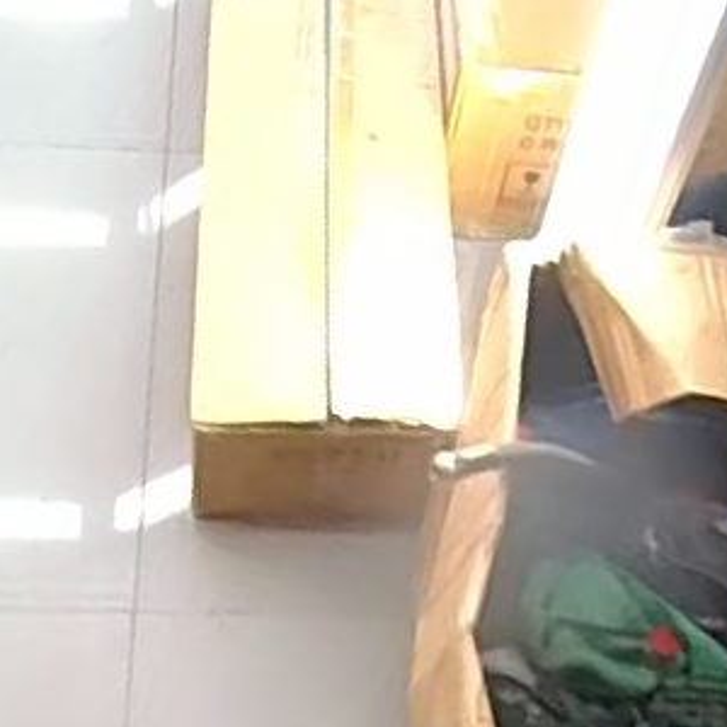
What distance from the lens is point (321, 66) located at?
5.179 feet

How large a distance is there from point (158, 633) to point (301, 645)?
0.473 feet

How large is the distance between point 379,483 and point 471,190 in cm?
37.9

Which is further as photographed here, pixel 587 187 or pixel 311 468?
pixel 311 468

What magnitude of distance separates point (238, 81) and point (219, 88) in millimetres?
24

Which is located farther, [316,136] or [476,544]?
[316,136]

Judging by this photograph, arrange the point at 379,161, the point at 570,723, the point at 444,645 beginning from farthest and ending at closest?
the point at 379,161 > the point at 570,723 > the point at 444,645

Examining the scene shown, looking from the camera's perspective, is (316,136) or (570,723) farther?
(316,136)

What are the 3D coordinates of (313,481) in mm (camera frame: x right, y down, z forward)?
(-49, 115, 1451)

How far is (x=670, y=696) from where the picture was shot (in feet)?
4.11

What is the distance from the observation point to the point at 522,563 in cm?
125.9

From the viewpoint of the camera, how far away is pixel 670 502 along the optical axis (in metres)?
1.26

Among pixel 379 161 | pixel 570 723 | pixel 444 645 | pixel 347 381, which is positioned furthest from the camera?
pixel 379 161

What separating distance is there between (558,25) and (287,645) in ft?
2.38

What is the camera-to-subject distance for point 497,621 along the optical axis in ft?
4.10

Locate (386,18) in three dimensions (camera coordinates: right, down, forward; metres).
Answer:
(0.026, -0.390, 1.631)

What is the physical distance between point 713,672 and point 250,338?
0.51 metres

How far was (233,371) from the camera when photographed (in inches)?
53.67

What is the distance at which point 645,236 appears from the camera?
1.22 m

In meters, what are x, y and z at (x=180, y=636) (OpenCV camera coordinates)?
(-0.182, 0.270, 1.473)

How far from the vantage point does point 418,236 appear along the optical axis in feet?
4.93

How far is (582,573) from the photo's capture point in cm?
126.4
